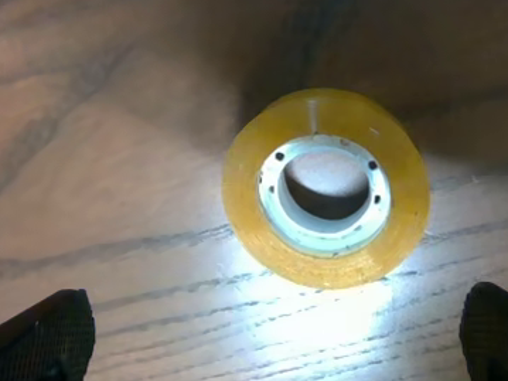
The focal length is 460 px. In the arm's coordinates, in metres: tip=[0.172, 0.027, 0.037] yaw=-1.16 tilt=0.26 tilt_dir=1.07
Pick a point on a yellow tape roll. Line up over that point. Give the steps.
Yellow tape roll: at (326, 186)
Spot straight below the gripper: (293, 254)
Gap right in the image ≈ 0.008 m
Gap up in the image ≈ 0.014 m
Image right, in the arm's axes = (cos(yaw), sin(yaw)) = (cos(-1.16), sin(-1.16)) = (0.399, -0.917)
Image up, in the arm's axes = (-sin(yaw), cos(yaw)) = (0.917, 0.399)
Move = gap right × image right + gap up × image up = 0.008 × (0.399, -0.917) + 0.014 × (0.917, 0.399) = (0.016, -0.002) m
New position = tip + move = (0.172, 0.027) + (0.016, -0.002) = (0.188, 0.025) m
Distance to move = √(0.016² + (-0.002)²) = 0.016 m
Lined up before moving (within 0.02 m)? 0.016 < 0.02, so yes
